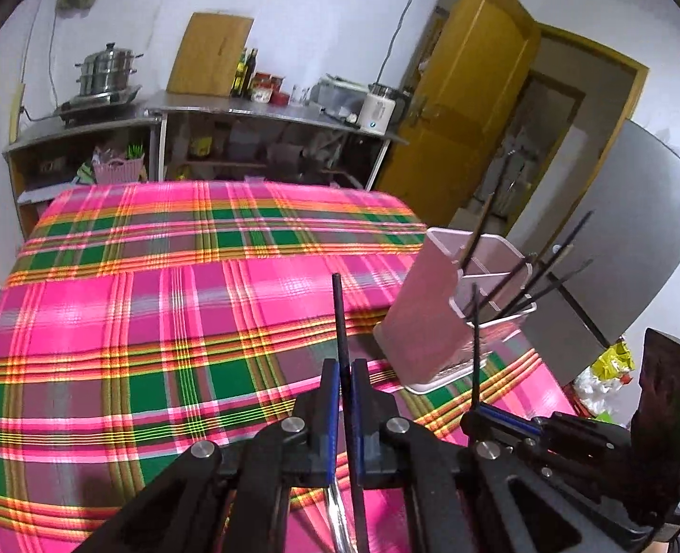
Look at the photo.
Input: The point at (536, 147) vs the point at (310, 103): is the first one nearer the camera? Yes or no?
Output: No.
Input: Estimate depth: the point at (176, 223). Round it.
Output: Its depth is about 0.4 m.
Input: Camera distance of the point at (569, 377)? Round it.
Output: The point at (569, 377) sits about 0.9 m away.
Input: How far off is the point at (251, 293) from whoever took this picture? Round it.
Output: 0.3 m.
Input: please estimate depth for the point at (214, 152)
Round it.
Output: Estimated at 1.3 m.
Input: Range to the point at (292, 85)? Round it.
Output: About 1.3 m from the camera.
